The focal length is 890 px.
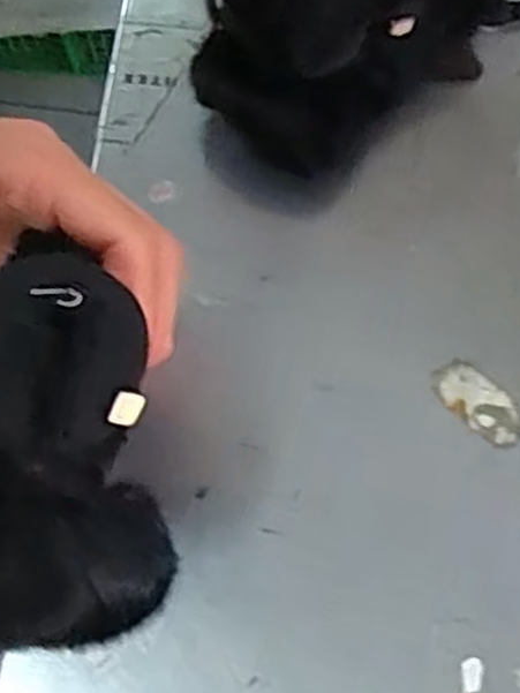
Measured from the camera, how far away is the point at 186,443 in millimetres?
369

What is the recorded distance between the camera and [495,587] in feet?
1.184

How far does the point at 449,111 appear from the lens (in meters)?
0.406

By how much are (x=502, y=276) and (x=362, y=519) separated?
122 millimetres

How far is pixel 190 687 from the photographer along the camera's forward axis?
35.3cm

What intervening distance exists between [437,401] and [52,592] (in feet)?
0.601

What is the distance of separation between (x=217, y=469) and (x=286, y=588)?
0.053 m

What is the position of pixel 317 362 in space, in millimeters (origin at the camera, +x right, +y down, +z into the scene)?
(24, 6, 375)

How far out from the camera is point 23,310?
0.236 metres

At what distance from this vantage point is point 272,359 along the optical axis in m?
0.375

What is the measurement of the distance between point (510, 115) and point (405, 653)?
0.774 feet

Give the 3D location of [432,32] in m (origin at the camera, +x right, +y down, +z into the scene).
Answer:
(0.071, -0.128, 0.351)

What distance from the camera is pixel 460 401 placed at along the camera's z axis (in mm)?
376

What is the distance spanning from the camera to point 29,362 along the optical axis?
23.8 centimetres

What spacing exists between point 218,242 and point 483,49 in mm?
158

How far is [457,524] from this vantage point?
0.365m

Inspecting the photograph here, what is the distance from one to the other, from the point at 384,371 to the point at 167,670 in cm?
14.4

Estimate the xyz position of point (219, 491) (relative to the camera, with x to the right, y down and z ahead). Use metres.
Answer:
(-0.016, 0.057, 0.366)
